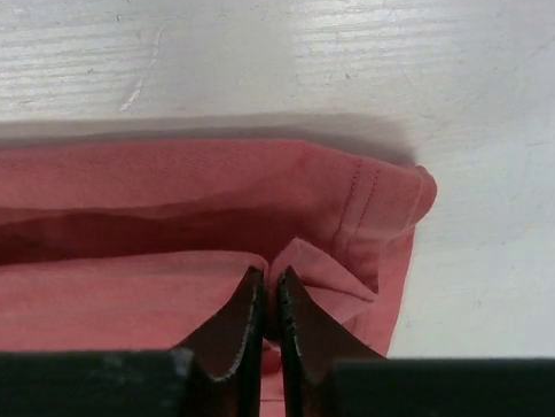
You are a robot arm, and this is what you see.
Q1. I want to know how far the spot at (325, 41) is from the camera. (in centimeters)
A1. Roughly 13.9 centimeters

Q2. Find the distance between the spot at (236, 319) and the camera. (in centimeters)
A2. Roughly 9.8 centimeters

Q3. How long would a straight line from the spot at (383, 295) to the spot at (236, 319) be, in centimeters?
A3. Roughly 11.4 centimeters

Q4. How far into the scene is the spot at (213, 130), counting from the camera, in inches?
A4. Roughly 6.1 inches

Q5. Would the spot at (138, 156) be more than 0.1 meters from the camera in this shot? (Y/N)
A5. Y

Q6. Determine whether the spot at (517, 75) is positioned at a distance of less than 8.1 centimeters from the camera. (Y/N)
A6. N

